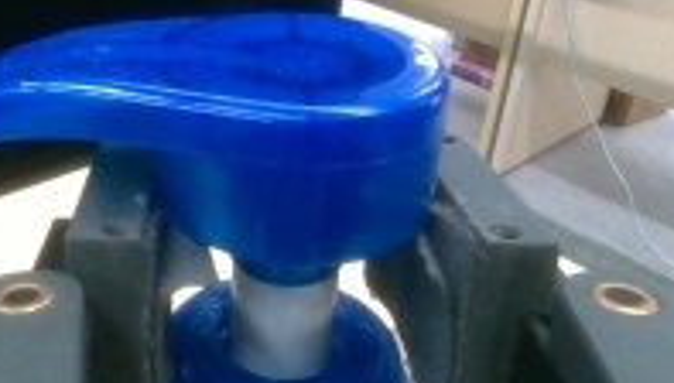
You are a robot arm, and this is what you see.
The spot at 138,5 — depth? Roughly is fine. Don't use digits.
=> one hundred forty-three centimetres
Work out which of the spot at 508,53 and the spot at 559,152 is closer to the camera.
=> the spot at 508,53
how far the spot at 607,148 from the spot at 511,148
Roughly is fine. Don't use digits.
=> thirty-five centimetres
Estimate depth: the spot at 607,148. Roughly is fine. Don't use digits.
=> two hundred seven centimetres
